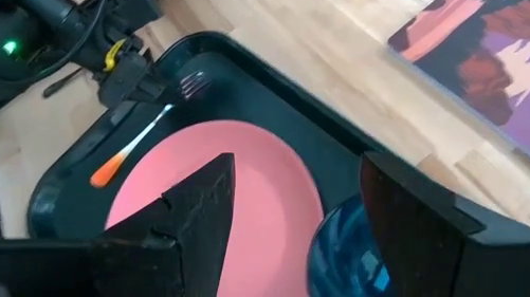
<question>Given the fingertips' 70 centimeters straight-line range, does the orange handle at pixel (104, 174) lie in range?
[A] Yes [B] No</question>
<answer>[A] Yes</answer>
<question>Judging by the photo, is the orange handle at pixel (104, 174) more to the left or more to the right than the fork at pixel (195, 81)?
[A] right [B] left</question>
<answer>[B] left</answer>
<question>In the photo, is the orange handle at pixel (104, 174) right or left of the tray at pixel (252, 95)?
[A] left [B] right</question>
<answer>[A] left</answer>
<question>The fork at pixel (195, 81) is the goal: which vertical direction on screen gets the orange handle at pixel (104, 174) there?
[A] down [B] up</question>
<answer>[B] up</answer>
